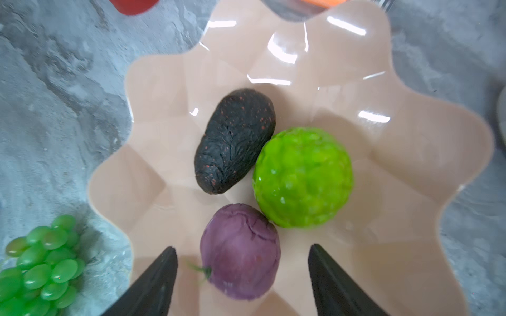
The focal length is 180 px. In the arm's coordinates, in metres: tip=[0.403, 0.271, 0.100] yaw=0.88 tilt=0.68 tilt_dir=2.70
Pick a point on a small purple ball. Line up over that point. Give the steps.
Small purple ball: at (239, 240)
Spot straight below the gripper: (242, 248)
Offset right in the image ≈ -0.003 m
Offset up in the image ≈ 0.003 m
Image right, in the arm's axes = (cos(yaw), sin(yaw)) = (cos(0.88), sin(0.88)) = (0.637, 0.771)
Image up, in the arm's axes = (-sin(yaw), cos(yaw)) = (-0.771, 0.637)
Move = offset right × image right + offset up × image up = -0.003 × (0.637, 0.771) + 0.003 × (-0.771, 0.637) = (-0.004, 0.000) m
New position = tip + move = (0.403, 0.271) + (-0.004, 0.000) = (0.399, 0.271) m
Distance to move = √((-0.004)² + 0.000²) = 0.004 m
Already lined up (within 0.02 m)? 0.004 < 0.02, so yes
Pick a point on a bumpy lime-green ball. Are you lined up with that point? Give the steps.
Bumpy lime-green ball: at (303, 174)
Spot straight below the gripper: (242, 248)
Offset right in the image ≈ 0.036 m
Offset up in the image ≈ 0.040 m
Image right, in the arm's axes = (cos(yaw), sin(yaw)) = (cos(0.88), sin(0.88)) = (0.637, 0.771)
Image up, in the arm's axes = (-sin(yaw), cos(yaw)) = (-0.771, 0.637)
Move = offset right × image right + offset up × image up = 0.036 × (0.637, 0.771) + 0.040 × (-0.771, 0.637) = (-0.008, 0.053) m
New position = tip + move = (0.403, 0.271) + (-0.008, 0.053) = (0.395, 0.324) m
Distance to move = √((-0.008)² + 0.053²) = 0.054 m
Lined up (within 0.02 m)? 0.054 ≥ 0.02, so no
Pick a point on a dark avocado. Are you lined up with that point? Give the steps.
Dark avocado: at (241, 124)
Spot straight below the gripper: (242, 248)
Offset right in the image ≈ -0.002 m
Offset up in the image ≈ 0.076 m
Image right, in the arm's axes = (cos(yaw), sin(yaw)) = (cos(0.88), sin(0.88)) = (0.637, 0.771)
Image up, in the arm's axes = (-sin(yaw), cos(yaw)) = (-0.771, 0.637)
Move = offset right × image right + offset up × image up = -0.002 × (0.637, 0.771) + 0.076 × (-0.771, 0.637) = (-0.060, 0.047) m
New position = tip + move = (0.403, 0.271) + (-0.060, 0.047) = (0.343, 0.318) m
Distance to move = √((-0.060)² + 0.047²) = 0.076 m
Lined up (within 0.02 m)? 0.076 ≥ 0.02, so no
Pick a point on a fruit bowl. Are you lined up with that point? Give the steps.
Fruit bowl: at (419, 145)
Spot straight below the gripper: (242, 248)
Offset right in the image ≈ 0.112 m
Offset up in the image ≈ 0.058 m
Image right, in the arm's axes = (cos(yaw), sin(yaw)) = (cos(0.88), sin(0.88)) = (0.637, 0.771)
Image up, in the arm's axes = (-sin(yaw), cos(yaw)) = (-0.771, 0.637)
Move = offset right × image right + offset up × image up = 0.112 × (0.637, 0.771) + 0.058 × (-0.771, 0.637) = (0.027, 0.123) m
New position = tip + move = (0.403, 0.271) + (0.027, 0.123) = (0.430, 0.394) m
Distance to move = √(0.027² + 0.123²) = 0.126 m
Lined up (within 0.02 m)? 0.126 ≥ 0.02, so no
